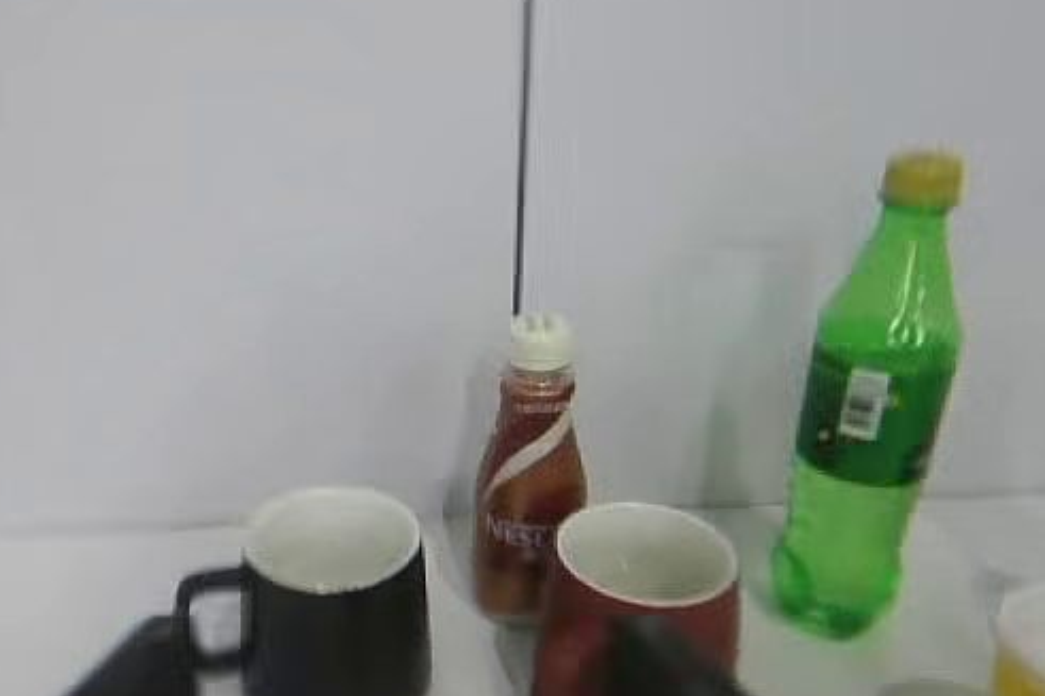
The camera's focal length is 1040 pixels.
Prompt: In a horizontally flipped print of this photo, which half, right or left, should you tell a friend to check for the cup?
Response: Right.

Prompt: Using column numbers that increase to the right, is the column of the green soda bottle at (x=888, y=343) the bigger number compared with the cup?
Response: Yes.

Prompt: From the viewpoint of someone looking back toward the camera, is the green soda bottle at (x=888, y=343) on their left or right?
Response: Left.

